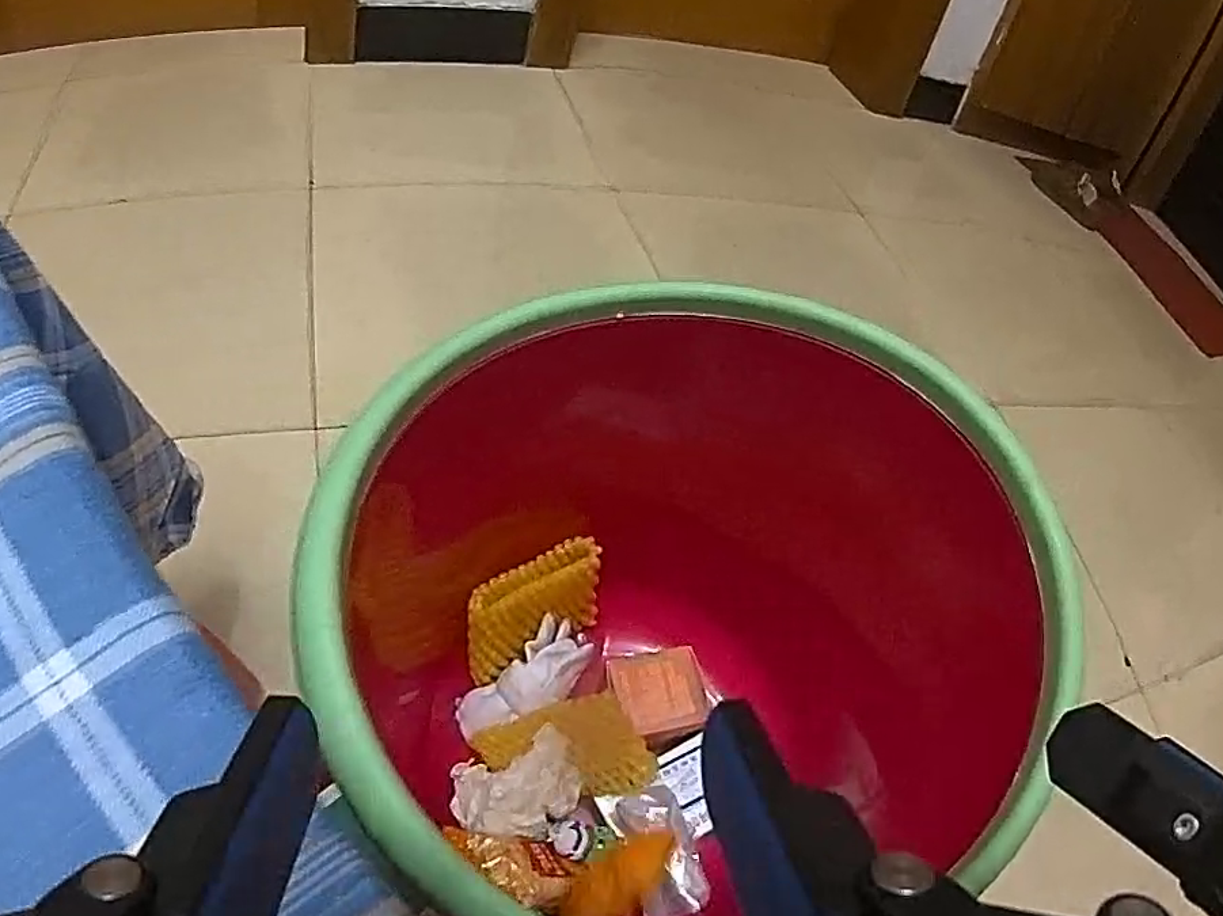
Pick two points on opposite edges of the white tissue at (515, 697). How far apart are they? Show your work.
Actual size ~ 7.1 cm
Opposite edges: (481, 732), (576, 637)
Apparent size = sqrt((576 - 481)**2 + (732 - 637)**2) = 134 px
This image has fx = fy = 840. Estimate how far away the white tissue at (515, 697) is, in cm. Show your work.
Distance from the camera = focal length * actual size / apparent size = 840 * 7.1 / 134 = 44.5 cm
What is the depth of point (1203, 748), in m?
0.831
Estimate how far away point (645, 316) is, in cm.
30.0
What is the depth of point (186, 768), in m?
0.156
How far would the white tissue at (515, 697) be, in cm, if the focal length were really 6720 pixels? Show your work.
Distance from the camera = focal length * actual size / apparent size = 6720 * 7.1 / 134 = 356.1 cm
